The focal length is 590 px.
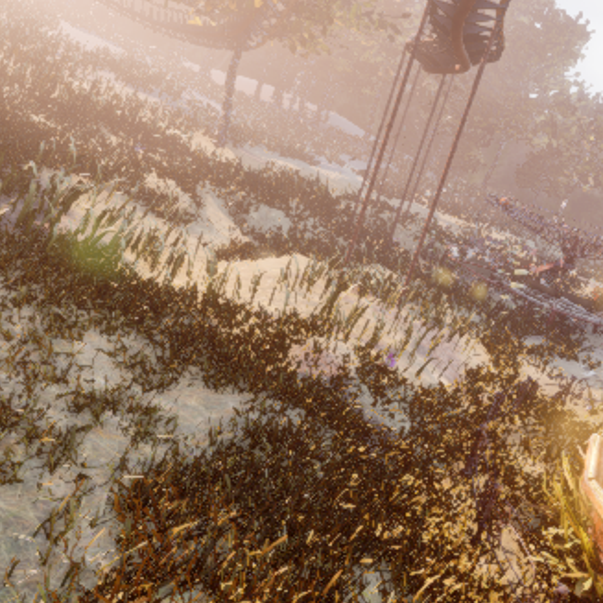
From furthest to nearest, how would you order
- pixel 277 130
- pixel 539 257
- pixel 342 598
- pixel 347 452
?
pixel 277 130
pixel 539 257
pixel 347 452
pixel 342 598

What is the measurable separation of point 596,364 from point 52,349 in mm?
18086

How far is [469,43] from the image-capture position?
1750 centimetres

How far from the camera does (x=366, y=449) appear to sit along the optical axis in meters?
10.5

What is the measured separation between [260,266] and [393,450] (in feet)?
27.7

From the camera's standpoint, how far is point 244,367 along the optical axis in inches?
442

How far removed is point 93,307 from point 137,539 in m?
5.65

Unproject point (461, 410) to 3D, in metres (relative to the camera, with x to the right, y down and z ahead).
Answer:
(3.94, 2.59, 14.05)

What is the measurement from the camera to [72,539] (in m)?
5.87

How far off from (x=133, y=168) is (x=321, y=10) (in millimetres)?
18132

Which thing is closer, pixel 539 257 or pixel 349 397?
pixel 349 397

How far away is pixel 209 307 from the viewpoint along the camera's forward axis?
13.1 m

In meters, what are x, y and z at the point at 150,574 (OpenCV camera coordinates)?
(-1.30, 2.41, 5.60)

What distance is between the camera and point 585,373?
19.2 meters

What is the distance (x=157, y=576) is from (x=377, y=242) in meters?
25.4

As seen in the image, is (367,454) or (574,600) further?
(367,454)

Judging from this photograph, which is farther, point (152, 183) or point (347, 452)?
point (152, 183)

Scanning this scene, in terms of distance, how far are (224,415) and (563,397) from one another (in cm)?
1068

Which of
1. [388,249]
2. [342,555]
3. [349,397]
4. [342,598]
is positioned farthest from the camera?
[388,249]

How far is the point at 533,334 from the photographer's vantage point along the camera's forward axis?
22.2 meters

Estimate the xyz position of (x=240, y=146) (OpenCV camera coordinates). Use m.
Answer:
(-4.08, -11.14, 42.22)

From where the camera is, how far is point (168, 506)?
6649 mm

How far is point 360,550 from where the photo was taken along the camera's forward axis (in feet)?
24.7
